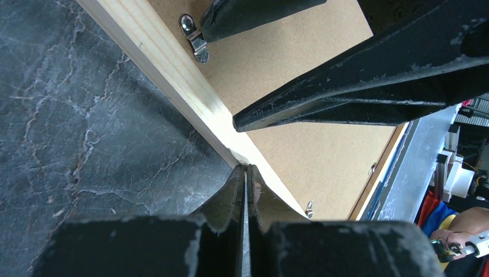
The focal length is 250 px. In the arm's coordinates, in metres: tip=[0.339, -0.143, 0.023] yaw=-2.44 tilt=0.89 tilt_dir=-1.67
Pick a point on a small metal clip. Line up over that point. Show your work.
Small metal clip: pixel (192, 34)
Spot straight below the gripper: (227, 161)
Offset right in the picture: about -0.026 m
Offset up in the picture: about 0.074 m
Picture right, in the arm's axes = (cos(yaw), sin(yaw)) = (cos(-2.44), sin(-2.44)) = (-0.764, -0.645)
Picture up, in the arm's axes = (-sin(yaw), cos(yaw)) = (0.645, -0.764)
Move = offset right * picture right + offset up * picture up = -0.026 * (-0.764, -0.645) + 0.074 * (0.645, -0.764) = (0.068, -0.040) m
Target = tip + move = (0.339, -0.143) + (0.068, -0.040) = (0.407, -0.183) m
Distance to move = sqrt(0.068^2 + (-0.040)^2) = 0.079 m
Lined up to begin with (within 0.02 m)? 0.079 >= 0.02, so no
